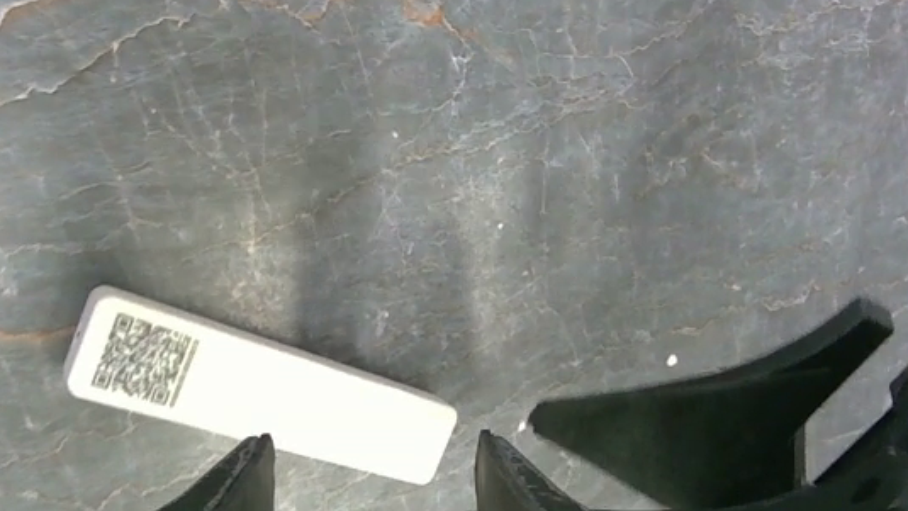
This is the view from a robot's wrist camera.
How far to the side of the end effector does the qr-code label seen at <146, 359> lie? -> 0.075 m to the left.
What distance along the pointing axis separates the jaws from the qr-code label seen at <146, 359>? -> 0.073 m.
